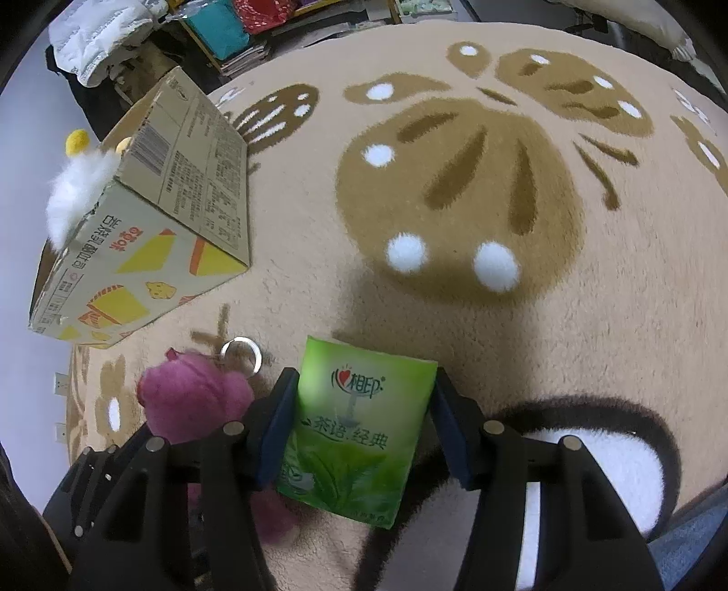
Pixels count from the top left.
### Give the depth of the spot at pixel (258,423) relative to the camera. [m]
It's roughly 0.077 meters from the lens.

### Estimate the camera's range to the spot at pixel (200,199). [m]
Estimated at 0.135 meters.

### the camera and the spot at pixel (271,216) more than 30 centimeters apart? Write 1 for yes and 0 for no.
0

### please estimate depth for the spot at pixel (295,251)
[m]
It's 0.167 meters away.

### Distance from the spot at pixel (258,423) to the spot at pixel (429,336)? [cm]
approx 8.6 centimeters

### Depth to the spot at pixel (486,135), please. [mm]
Maybe 151 millimeters.

